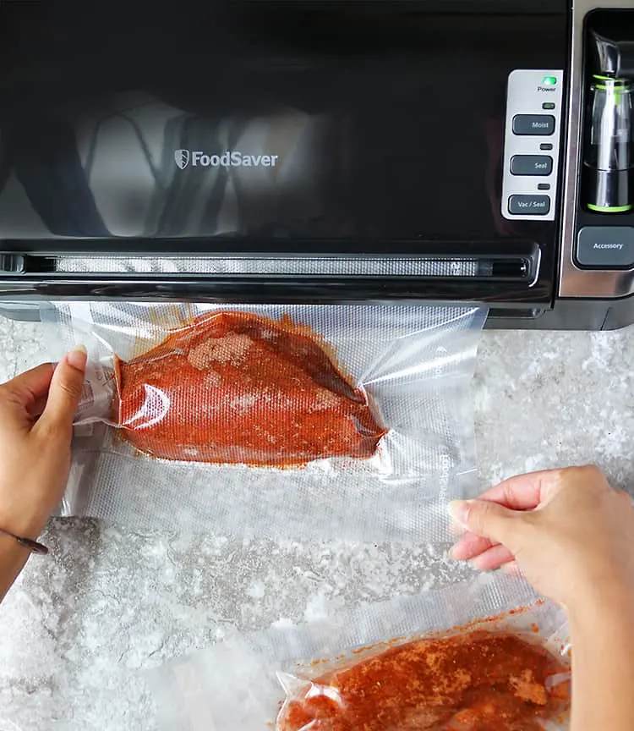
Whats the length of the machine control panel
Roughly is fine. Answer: 9 cm.
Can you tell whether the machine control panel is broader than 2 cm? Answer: Yes.
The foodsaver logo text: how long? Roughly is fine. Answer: 7 cm.
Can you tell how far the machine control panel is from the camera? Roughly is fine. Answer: 70 cm.
